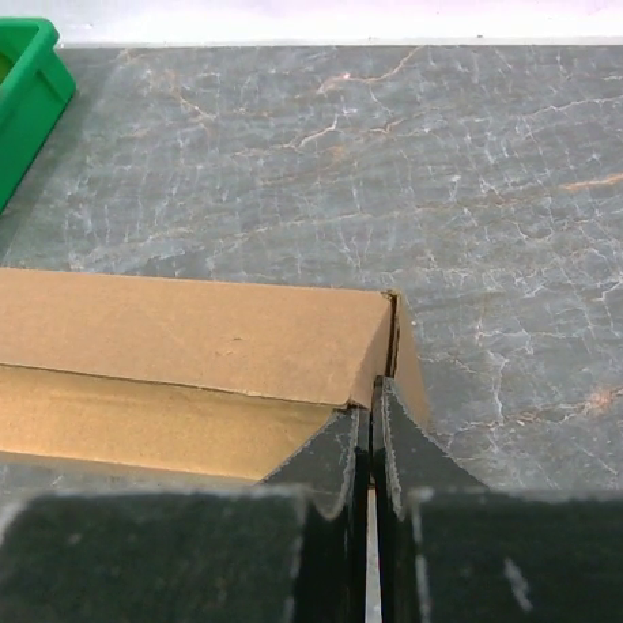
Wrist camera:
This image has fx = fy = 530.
State whether the cardboard at [106, 373] appears left or right of the gripper. left
